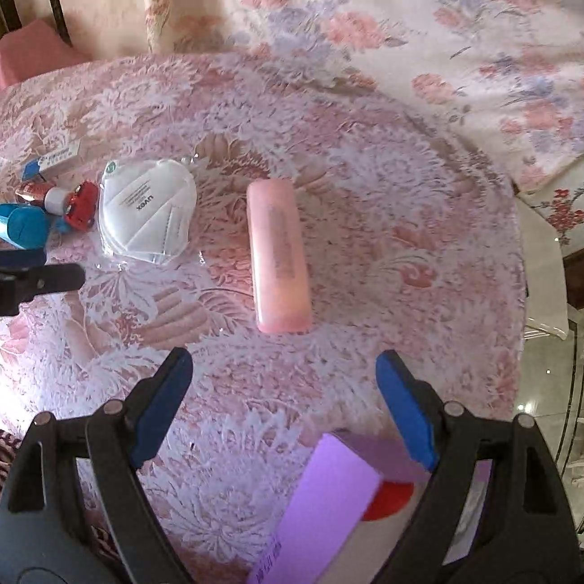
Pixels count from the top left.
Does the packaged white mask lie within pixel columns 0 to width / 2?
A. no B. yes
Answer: B
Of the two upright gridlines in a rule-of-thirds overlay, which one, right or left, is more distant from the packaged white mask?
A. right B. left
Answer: A
